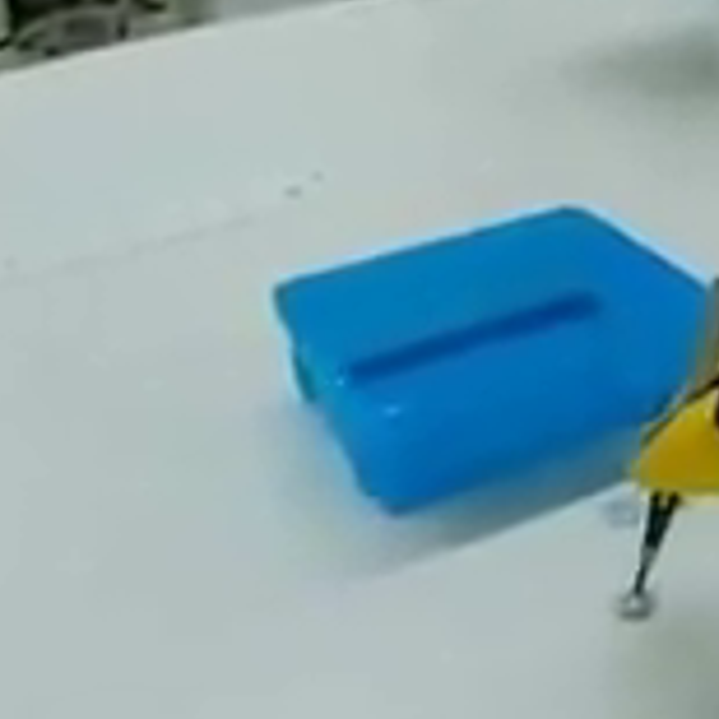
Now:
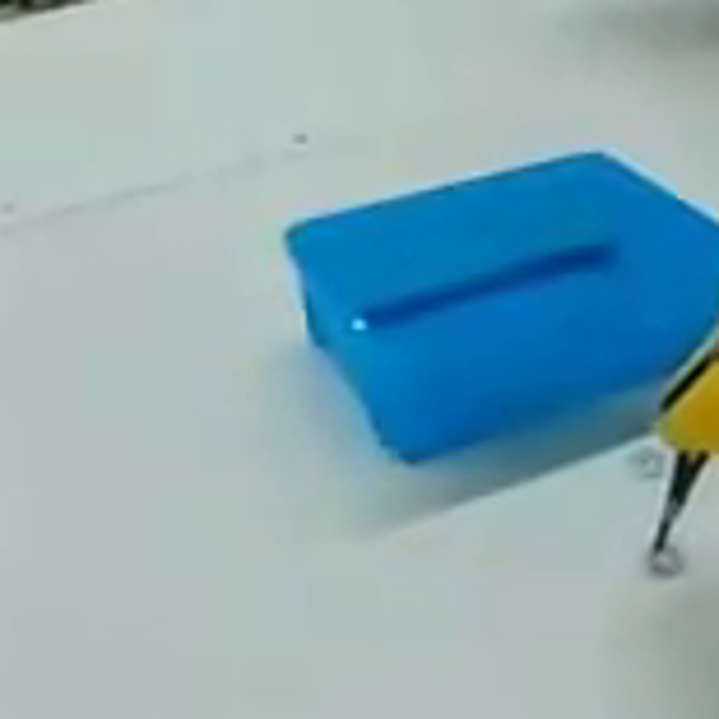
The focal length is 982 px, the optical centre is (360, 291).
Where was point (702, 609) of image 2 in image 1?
[683, 651]
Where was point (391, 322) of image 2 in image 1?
[375, 376]
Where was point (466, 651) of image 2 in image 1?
[447, 693]
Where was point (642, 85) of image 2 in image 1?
[626, 132]
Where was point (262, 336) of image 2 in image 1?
[253, 391]
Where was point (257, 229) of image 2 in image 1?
[249, 283]
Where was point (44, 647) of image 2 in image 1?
[46, 691]
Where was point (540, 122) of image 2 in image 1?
[523, 172]
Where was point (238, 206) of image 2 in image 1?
[233, 259]
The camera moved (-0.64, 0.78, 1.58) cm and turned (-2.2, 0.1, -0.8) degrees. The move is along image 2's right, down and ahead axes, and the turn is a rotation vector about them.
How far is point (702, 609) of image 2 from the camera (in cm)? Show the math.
Same point in image 1: (683, 651)
Lens distortion: too large to triangulate
Depth ~ 29.2 cm
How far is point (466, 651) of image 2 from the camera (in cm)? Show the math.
Same point in image 1: (447, 693)
Lens distortion: too large to triangulate
Depth ~ 29.0 cm
